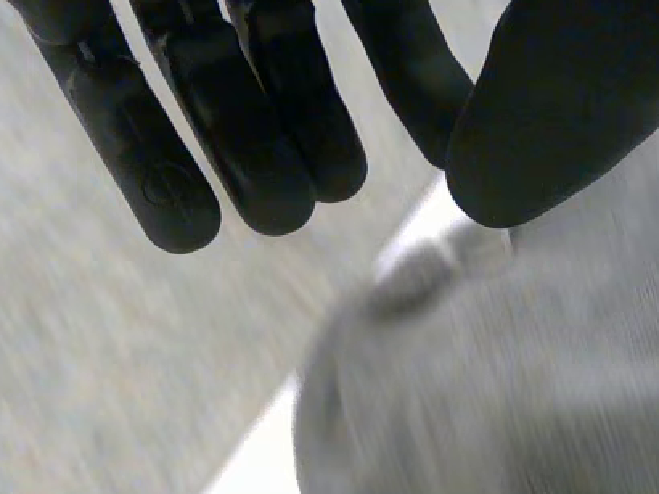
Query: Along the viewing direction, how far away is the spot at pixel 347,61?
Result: 65.2 cm
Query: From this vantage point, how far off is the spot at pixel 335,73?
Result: 64.4 cm
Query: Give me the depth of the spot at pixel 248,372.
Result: 57.3 cm
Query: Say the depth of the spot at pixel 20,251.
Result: 50.3 cm
